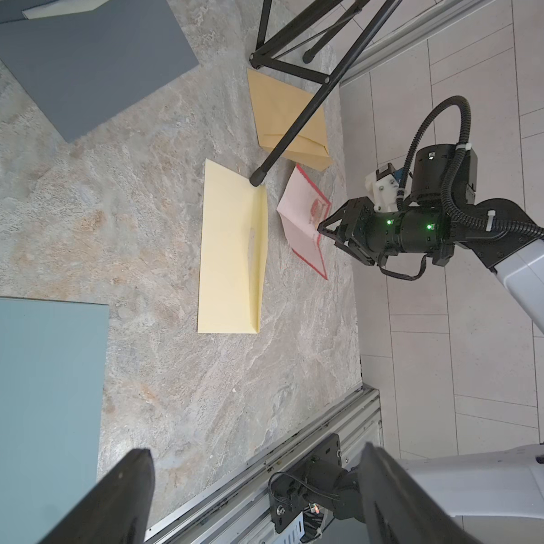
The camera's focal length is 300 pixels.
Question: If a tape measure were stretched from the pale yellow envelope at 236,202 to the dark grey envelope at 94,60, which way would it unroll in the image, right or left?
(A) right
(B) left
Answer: (B)

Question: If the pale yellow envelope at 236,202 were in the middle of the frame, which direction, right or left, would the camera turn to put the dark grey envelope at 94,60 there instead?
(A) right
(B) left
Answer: (B)

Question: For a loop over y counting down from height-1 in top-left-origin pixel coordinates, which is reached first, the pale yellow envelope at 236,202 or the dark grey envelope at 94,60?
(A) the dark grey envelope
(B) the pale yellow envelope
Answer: (B)

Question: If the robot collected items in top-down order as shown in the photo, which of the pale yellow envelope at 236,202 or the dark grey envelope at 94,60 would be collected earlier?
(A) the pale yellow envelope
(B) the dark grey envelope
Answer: (B)

